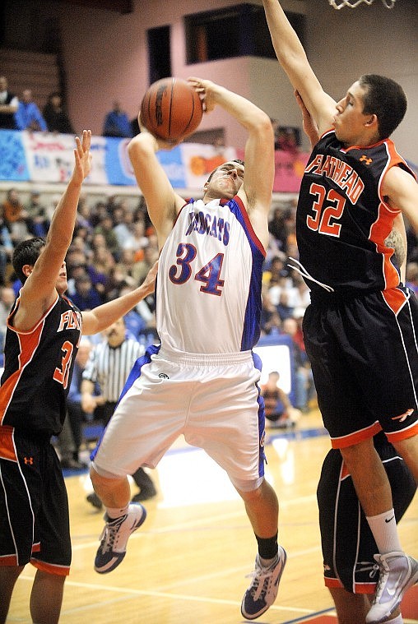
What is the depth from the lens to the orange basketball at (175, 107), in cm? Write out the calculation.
Edge pixels: (172, 77), (172, 144)
True size across the view ~ 32.1 cm
Apparent size = 144 - 77 = 67 px
Focal length ~ 890 px
Distance from the camera = focal length * true size / apparent size = 890 * 32.1 / 67 = 426.4 cm
